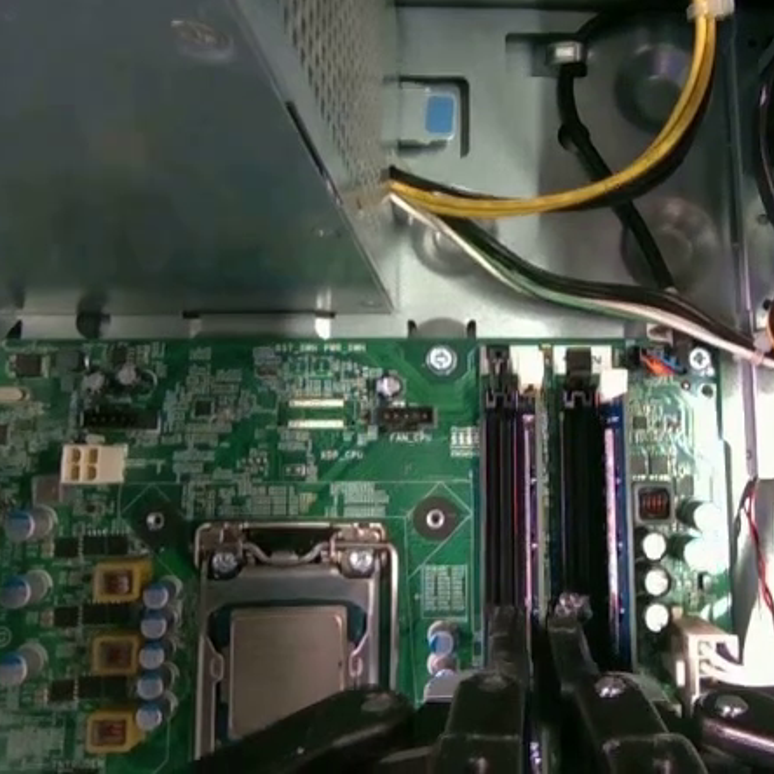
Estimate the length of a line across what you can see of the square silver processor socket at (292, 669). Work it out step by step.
True size ≈ 3.1 cm
Edge pixels: (227, 674), (347, 666)
Apparent size = √((347 - 227)² + (674 - 666)²) = 120 px
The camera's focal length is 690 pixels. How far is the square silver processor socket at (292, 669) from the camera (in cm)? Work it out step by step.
Depth = focal length × true size / apparent size = 690 × 3.1 / 120 = 17.8 cm
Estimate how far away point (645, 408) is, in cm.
19.4
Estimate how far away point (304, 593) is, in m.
0.180
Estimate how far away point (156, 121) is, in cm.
8.4
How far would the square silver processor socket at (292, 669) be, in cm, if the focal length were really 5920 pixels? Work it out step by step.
Depth = focal length × true size / apparent size = 5920 × 3.1 / 120 = 152.9 cm
